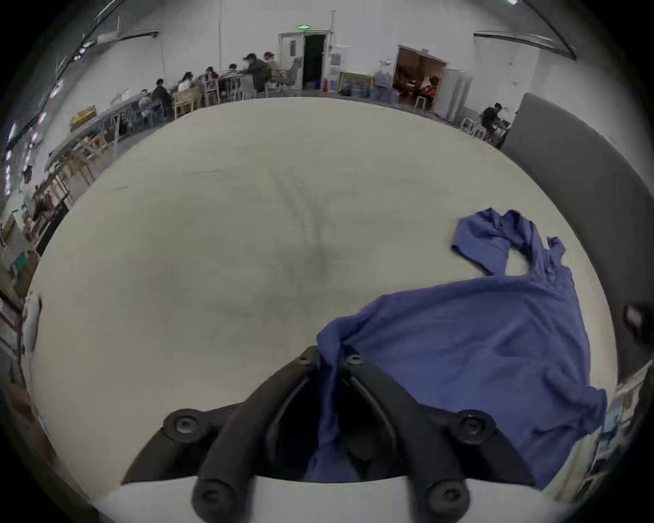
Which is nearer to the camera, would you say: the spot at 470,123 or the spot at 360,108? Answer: The spot at 360,108.
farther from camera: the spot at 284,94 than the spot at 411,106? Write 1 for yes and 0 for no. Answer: 0
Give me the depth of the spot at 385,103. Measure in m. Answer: 4.10 m.
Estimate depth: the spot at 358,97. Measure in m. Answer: 4.13 m.
